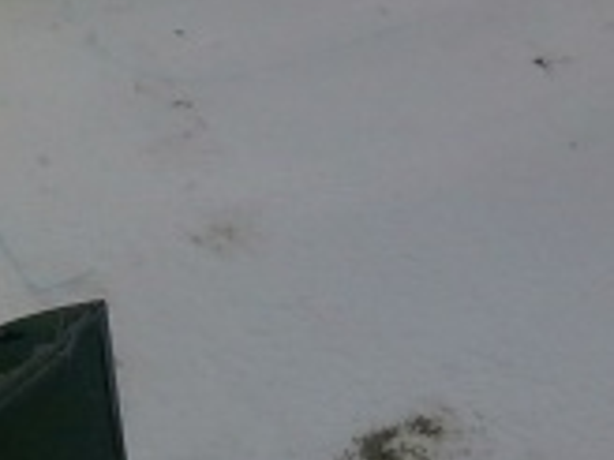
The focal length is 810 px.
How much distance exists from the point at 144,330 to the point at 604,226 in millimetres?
117

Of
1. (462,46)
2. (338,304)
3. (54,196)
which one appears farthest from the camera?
(462,46)

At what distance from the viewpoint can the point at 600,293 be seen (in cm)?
18.7

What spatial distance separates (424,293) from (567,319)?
0.034 m

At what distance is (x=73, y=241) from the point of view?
0.196 metres

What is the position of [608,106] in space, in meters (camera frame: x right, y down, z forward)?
(0.094, -0.039, 0.245)

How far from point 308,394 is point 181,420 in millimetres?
25

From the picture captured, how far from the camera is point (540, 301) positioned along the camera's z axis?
0.184 m

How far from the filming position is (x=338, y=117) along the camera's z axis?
0.236m

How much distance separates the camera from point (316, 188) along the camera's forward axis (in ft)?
0.698

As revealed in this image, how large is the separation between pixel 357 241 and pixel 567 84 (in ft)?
0.337

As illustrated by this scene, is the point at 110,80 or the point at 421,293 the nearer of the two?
the point at 421,293

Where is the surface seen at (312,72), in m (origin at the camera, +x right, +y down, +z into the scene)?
(0.003, -0.047, 0.253)

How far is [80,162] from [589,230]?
13.1 centimetres

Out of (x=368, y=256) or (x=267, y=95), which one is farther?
(x=267, y=95)

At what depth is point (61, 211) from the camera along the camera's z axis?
8.02 inches

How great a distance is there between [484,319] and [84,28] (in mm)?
160

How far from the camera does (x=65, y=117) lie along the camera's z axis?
23.2cm

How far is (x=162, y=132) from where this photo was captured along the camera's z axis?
228 mm

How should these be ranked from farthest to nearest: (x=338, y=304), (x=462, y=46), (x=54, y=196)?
(x=462, y=46) → (x=54, y=196) → (x=338, y=304)

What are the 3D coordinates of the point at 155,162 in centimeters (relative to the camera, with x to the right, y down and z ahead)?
(-3.8, -1.7, 21.9)

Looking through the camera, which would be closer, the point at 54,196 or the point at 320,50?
the point at 54,196

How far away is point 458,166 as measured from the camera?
0.724ft
